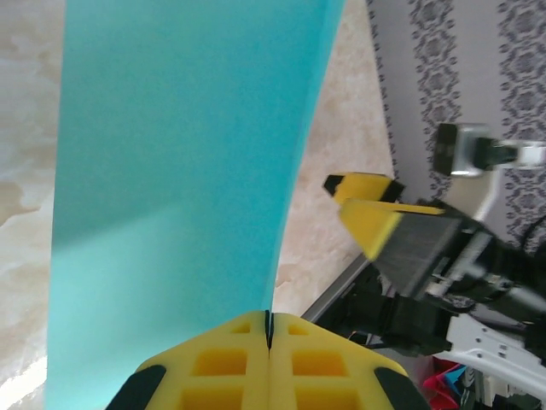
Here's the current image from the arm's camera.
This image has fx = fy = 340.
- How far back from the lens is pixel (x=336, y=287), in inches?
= 20.8
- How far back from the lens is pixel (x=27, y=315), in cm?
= 23.9
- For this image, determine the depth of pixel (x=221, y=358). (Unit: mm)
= 72
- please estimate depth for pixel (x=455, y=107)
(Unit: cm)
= 61.2
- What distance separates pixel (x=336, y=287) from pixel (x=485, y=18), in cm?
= 49.3
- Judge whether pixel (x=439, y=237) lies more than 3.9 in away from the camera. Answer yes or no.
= Yes
